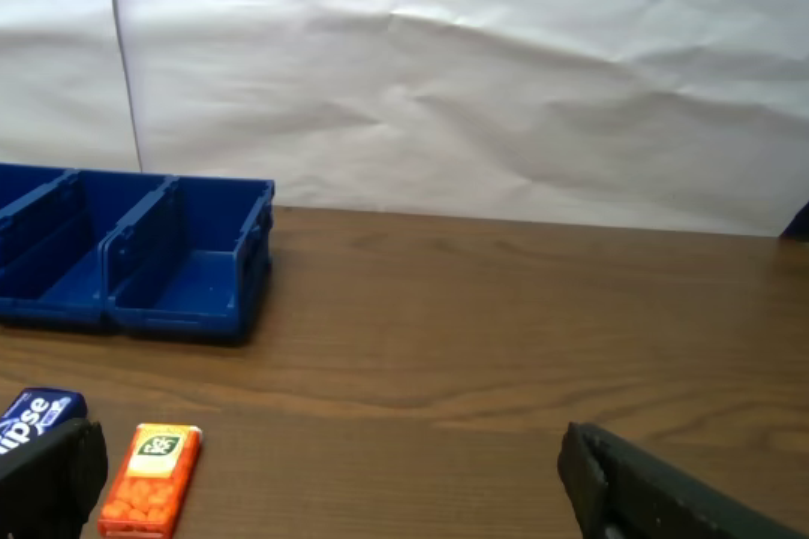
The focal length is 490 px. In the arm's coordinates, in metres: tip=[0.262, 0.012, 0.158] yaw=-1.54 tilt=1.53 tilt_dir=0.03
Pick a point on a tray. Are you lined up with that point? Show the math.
Tray: pixel (71, 246)
Going straight down, the gripper lands: below the image
Offset right in the image ≈ -0.253 m
Offset up in the image ≈ 0.337 m
Image right, in the arm's axes = (cos(yaw), sin(yaw)) = (cos(-1.54), sin(-1.54)) = (0.031, -1.000)
Image up, in the arm's axes = (-sin(yaw), cos(yaw)) = (1.000, 0.031)
Move = offset right × image right + offset up × image up = -0.253 × (0.031, -1.000) + 0.337 × (1.000, 0.031) = (0.329, 0.263) m
Target = tip + move = (0.262, 0.012) + (0.329, 0.263) = (0.591, 0.275) m
Length of the move = √(0.329² + 0.263²) = 0.421 m
Lined up (within 0.02 m)? 0.421 ≥ 0.02, so no
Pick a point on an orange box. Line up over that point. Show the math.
Orange box: pixel (150, 478)
Going straight down, the gripper lands: below the image
Offset right in the image ≈ -0.096 m
Offset up in the image ≈ 0.097 m
Image right, in the arm's axes = (cos(yaw), sin(yaw)) = (cos(-1.54), sin(-1.54)) = (0.031, -1.000)
Image up, in the arm's axes = (-sin(yaw), cos(yaw)) = (1.000, 0.031)
Move = offset right × image right + offset up × image up = -0.096 × (0.031, -1.000) + 0.097 × (1.000, 0.031) = (0.094, 0.099) m
Target = tip + move = (0.262, 0.012) + (0.094, 0.099) = (0.356, 0.111) m
Length of the move = √(0.094² + 0.099²) = 0.137 m
Already lined up (within 0.02 m)? 0.137 ≥ 0.02, so no
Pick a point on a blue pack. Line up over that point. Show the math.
Blue pack: pixel (15, 427)
Going straight down, the gripper lands: below the image
Offset right in the image ≈ -0.177 m
Offset up in the image ≈ 0.118 m
Image right, in the arm's axes = (cos(yaw), sin(yaw)) = (cos(-1.54), sin(-1.54)) = (0.031, -1.000)
Image up, in the arm's axes = (-sin(yaw), cos(yaw)) = (1.000, 0.031)
Move = offset right × image right + offset up × image up = -0.177 × (0.031, -1.000) + 0.118 × (1.000, 0.031) = (0.113, 0.181) m
Target = tip + move = (0.262, 0.012) + (0.113, 0.181) = (0.375, 0.193) m
Length of the move = √(0.113² + 0.181²) = 0.213 m
Already lined up (within 0.02 m)? 0.213 ≥ 0.02, so no
